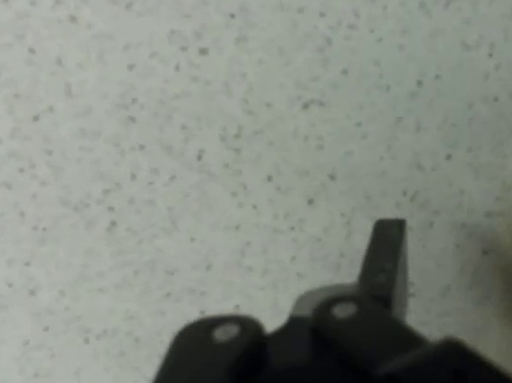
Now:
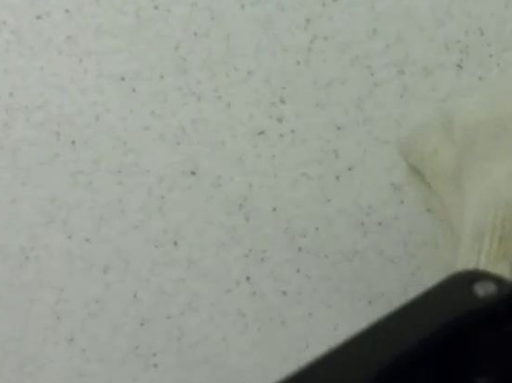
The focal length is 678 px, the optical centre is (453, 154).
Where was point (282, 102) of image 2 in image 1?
out of view
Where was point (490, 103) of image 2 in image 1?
out of view
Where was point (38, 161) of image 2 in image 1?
out of view
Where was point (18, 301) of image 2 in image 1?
out of view
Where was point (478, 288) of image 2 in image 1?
on the gripper
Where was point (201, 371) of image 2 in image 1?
out of view
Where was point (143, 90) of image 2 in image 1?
out of view
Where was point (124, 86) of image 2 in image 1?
out of view
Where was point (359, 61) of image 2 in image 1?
out of view
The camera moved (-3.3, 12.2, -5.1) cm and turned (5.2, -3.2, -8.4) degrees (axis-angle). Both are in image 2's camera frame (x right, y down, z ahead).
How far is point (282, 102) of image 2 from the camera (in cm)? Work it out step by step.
In image 1: out of view, so can't triangulate
Depth by eye ≈ 27.8 cm
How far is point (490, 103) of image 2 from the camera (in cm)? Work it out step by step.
In image 1: out of view, so can't triangulate
Depth by eye ≈ 25.4 cm
